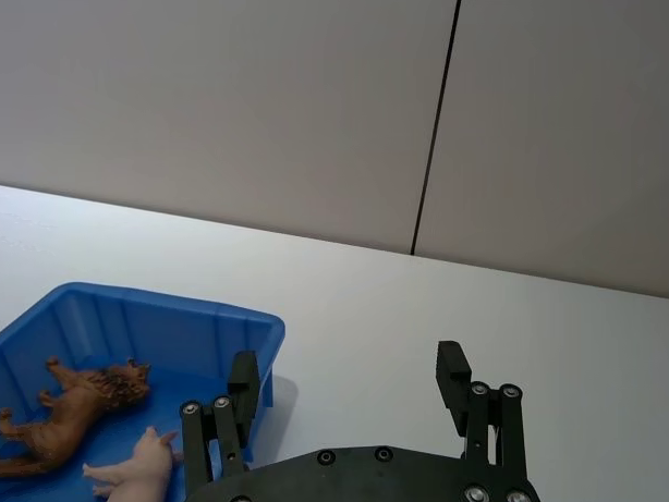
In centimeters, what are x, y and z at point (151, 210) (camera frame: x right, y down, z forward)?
(-25.0, -5.5, 58.7)

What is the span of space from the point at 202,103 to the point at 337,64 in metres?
0.168

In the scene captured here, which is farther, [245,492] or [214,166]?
[214,166]

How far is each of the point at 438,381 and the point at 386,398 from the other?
187 mm

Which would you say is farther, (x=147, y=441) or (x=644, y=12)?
(x=644, y=12)

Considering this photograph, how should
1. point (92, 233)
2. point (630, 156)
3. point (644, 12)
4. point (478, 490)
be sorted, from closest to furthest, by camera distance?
point (478, 490), point (644, 12), point (630, 156), point (92, 233)

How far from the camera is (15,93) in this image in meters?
0.544

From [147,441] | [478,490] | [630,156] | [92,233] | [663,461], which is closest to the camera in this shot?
[478,490]

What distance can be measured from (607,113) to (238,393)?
435 mm

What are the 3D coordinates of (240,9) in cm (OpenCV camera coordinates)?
(-9.8, -25.1, 44.1)

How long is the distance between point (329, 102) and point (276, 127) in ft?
0.232

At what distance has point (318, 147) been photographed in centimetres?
49.6

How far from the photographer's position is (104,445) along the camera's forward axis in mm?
286

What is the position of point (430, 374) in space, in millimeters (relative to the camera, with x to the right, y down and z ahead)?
(83, 106, 367)

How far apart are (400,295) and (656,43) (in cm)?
32.6

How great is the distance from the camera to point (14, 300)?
414 millimetres

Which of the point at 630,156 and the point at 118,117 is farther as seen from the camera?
the point at 118,117

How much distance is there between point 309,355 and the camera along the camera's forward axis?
37.7 cm

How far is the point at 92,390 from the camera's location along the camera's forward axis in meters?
0.290

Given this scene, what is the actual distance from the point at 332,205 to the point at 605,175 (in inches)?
11.65

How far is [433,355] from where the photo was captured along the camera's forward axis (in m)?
0.386

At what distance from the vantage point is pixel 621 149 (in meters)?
0.423

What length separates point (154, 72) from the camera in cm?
49.5
